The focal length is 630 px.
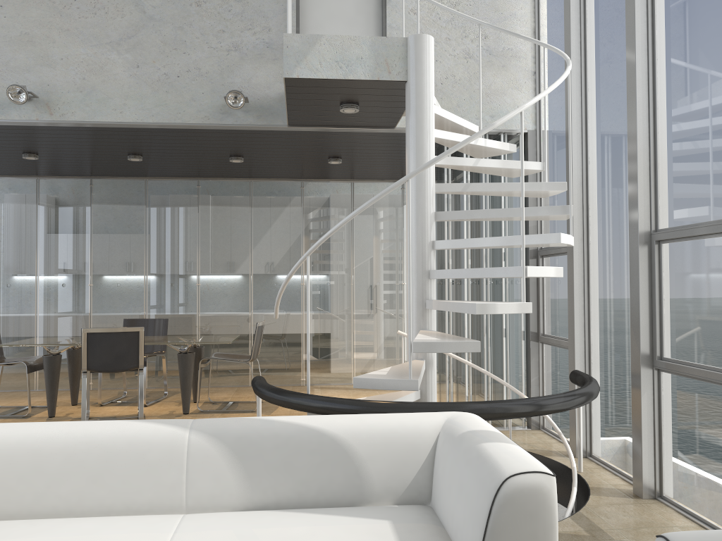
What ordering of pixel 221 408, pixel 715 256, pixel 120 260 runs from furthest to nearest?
pixel 120 260
pixel 221 408
pixel 715 256

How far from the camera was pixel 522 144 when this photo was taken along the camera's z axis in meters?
3.45

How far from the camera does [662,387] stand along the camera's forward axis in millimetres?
3761

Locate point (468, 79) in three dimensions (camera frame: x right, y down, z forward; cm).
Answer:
(97, -172, 561)

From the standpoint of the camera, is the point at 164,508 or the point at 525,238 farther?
the point at 525,238

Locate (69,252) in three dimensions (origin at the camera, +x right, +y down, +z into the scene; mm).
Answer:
(-3677, -227, 7885)

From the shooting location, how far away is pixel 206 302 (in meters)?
8.02

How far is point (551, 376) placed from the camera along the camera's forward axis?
5417 millimetres

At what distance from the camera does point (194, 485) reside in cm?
256

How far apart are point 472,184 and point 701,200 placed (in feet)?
4.68

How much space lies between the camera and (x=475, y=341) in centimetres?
331

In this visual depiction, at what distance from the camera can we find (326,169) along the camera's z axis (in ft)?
24.5

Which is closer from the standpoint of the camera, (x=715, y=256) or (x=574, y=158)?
(x=715, y=256)

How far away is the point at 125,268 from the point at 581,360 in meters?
5.72

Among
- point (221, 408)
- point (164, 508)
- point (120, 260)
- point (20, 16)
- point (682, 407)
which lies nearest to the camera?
point (164, 508)

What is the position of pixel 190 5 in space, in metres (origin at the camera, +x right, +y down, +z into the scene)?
(-1.47, -2.28, 5.39)

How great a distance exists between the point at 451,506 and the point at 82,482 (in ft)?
4.82

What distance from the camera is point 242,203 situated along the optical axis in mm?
8138

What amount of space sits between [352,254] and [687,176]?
5.15m

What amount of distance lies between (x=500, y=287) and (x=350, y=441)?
334 centimetres

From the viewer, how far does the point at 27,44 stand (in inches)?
207

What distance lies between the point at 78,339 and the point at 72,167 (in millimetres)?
2047
